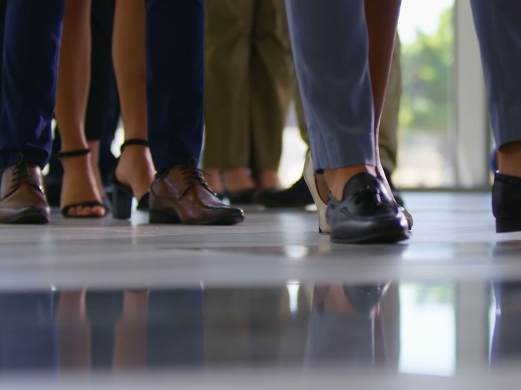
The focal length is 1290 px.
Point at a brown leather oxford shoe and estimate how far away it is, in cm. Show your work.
Pixel: (188, 200)
Edges: (151, 186), (243, 218)
Size in pixels = √((243 − 151)² + (218 − 186)²) = 97 px
Real size ≈ 19.1 cm
Distance = focal length × real size ÷ size in pixels = 1290 × 19.1 ÷ 97 = 254.0 cm
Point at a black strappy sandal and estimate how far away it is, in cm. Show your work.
Pixel: (126, 191)
Edges: (123, 219), (132, 139)
Size in pixels = √((132 − 123)² + (219 − 139)²) = 81 px
Real size ≈ 18.0 cm
Distance = focal length × real size ÷ size in pixels = 1290 × 18.0 ÷ 81 = 286.7 cm
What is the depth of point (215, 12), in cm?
372.4
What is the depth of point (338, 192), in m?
2.01
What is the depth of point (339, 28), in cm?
198.5
